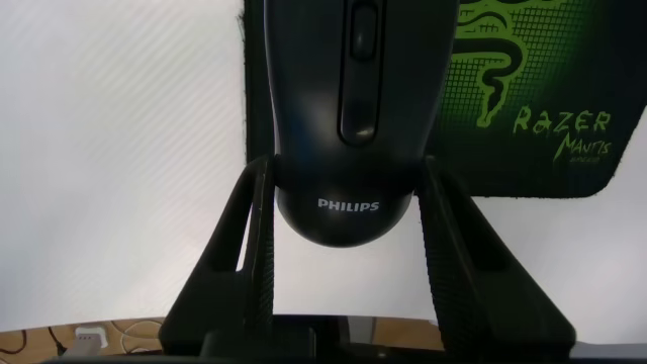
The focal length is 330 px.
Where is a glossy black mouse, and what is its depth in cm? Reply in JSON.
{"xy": [348, 91], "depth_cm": 9.5}
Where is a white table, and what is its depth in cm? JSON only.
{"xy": [122, 152], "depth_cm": 21.0}
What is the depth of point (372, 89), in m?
0.10
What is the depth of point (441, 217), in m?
0.09
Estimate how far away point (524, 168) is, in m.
0.24
